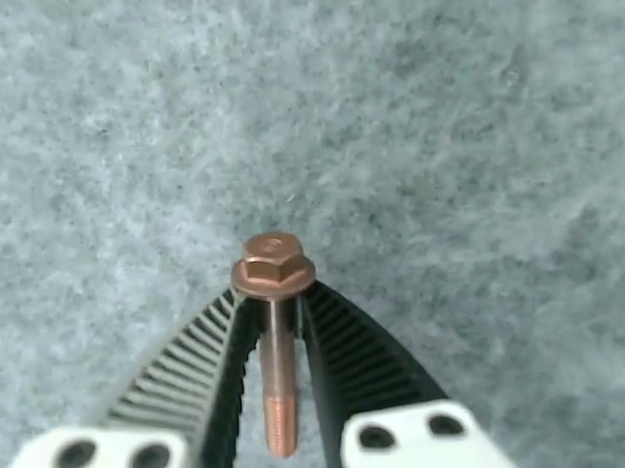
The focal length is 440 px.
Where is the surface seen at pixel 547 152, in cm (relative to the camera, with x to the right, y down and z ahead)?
(6.9, -2.4, 12.8)

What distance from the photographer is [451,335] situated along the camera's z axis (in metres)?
0.137

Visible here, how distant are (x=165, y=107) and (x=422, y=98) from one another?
7.6cm

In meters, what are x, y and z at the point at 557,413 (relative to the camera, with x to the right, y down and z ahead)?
(0.078, 0.056, 0.139)

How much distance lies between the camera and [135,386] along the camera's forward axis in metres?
0.084

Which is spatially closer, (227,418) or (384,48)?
(227,418)

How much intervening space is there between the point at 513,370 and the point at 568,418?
24 mm

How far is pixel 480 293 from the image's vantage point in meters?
0.135

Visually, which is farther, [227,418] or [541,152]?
[541,152]

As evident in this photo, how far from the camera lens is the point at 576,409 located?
138 millimetres

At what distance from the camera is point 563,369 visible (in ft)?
0.448

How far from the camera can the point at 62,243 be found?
0.140 metres

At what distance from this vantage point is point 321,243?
0.443ft

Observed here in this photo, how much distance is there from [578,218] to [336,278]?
0.241ft

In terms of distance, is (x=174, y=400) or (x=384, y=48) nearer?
(x=174, y=400)

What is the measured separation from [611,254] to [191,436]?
0.415ft

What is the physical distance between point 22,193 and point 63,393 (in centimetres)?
6.7

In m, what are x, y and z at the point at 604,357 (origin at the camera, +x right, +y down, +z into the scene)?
(0.091, 0.038, 0.135)

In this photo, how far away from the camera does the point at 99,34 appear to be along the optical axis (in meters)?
0.131

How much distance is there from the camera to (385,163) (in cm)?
13.1

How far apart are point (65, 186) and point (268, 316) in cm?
7.9
